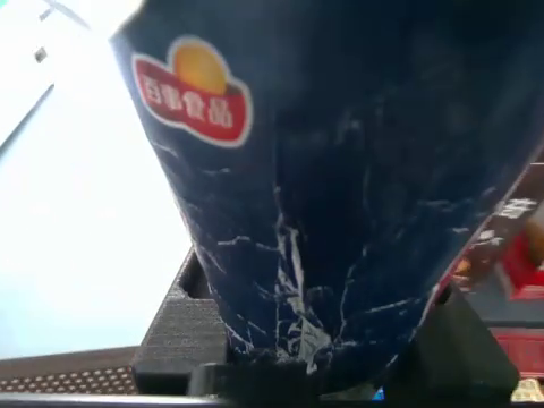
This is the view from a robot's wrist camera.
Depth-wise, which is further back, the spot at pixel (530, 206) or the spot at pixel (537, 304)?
the spot at pixel (537, 304)
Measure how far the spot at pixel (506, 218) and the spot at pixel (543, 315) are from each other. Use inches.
4.7 inches
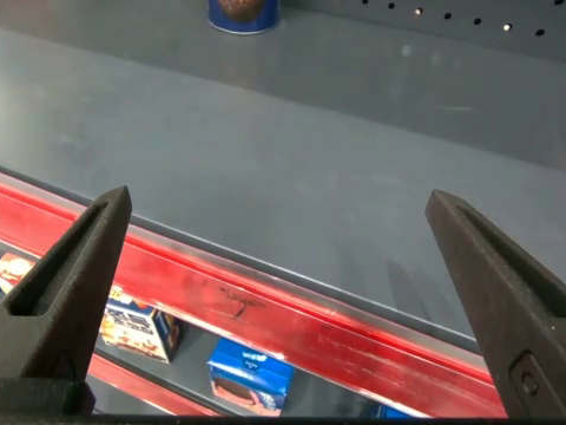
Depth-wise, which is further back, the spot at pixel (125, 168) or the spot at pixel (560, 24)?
the spot at pixel (560, 24)
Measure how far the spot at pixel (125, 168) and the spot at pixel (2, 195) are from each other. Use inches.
3.4 inches
